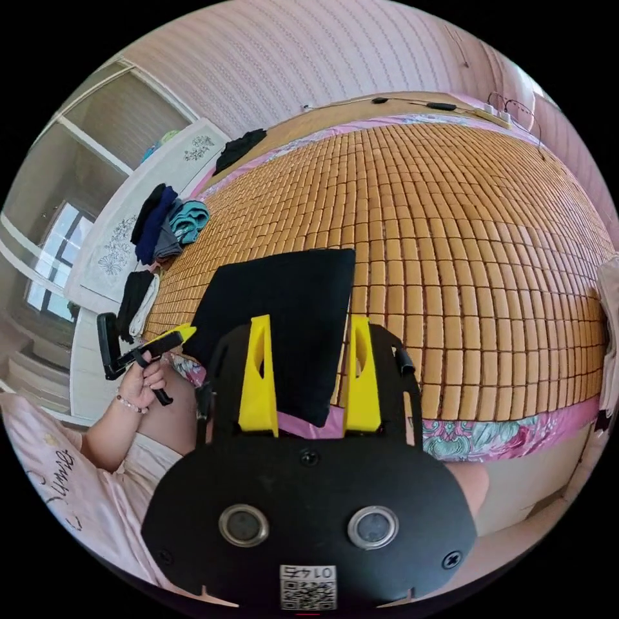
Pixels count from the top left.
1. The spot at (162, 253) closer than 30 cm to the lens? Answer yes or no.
no
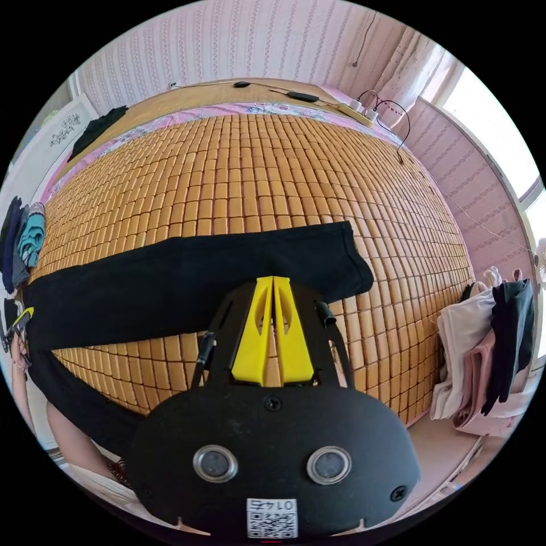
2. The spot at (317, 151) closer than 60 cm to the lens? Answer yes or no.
yes
